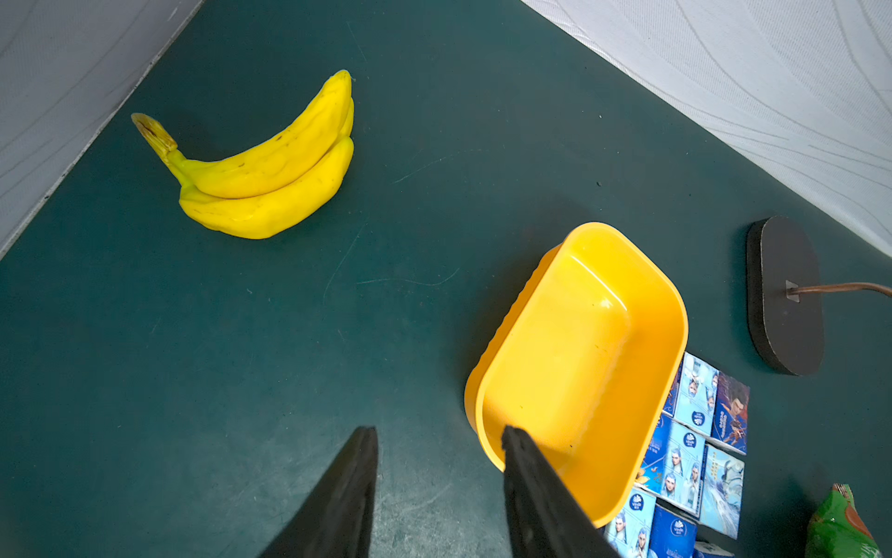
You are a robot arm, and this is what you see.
<question>Is the shallow yellow-orange plastic storage box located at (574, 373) further left than the gripper is? Reply YES or NO.</question>
<answer>NO</answer>
<question>How far should the end effector advance along its axis to be level with the shallow yellow-orange plastic storage box? Report lengths in centimeters.</question>
<answer>19.6</answer>
